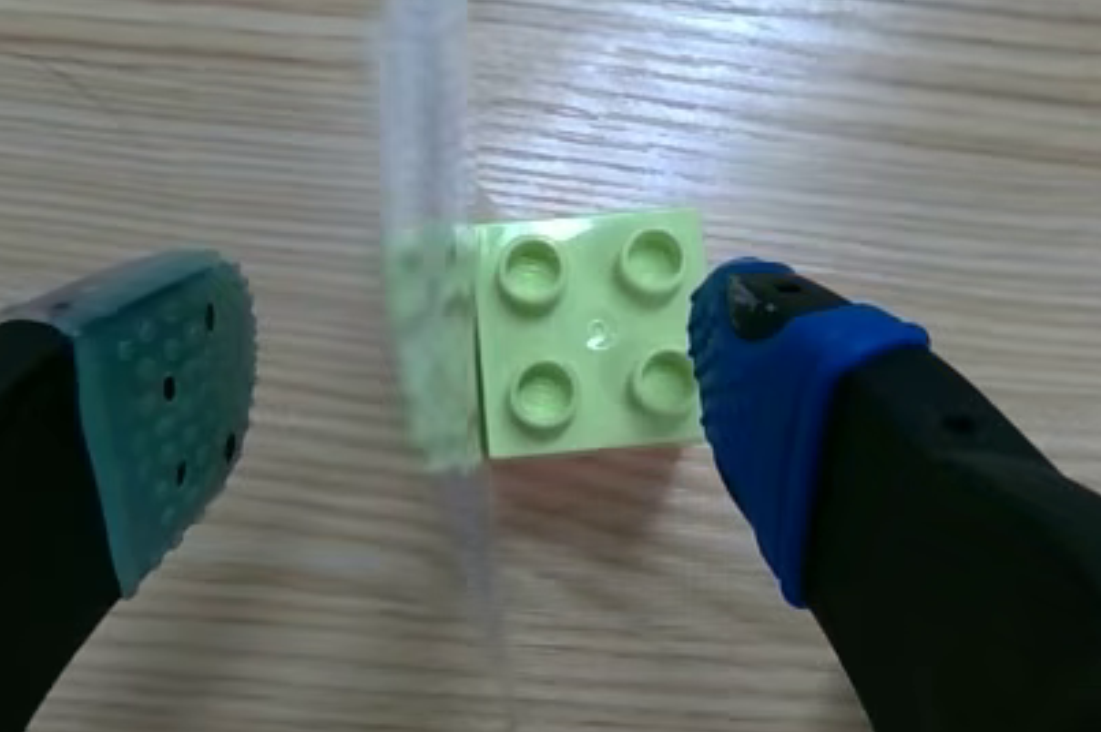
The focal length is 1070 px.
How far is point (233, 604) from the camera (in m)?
0.17
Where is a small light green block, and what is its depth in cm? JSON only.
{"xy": [583, 299], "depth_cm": 16.0}
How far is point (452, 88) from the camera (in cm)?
19.3
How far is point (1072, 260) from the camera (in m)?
0.20
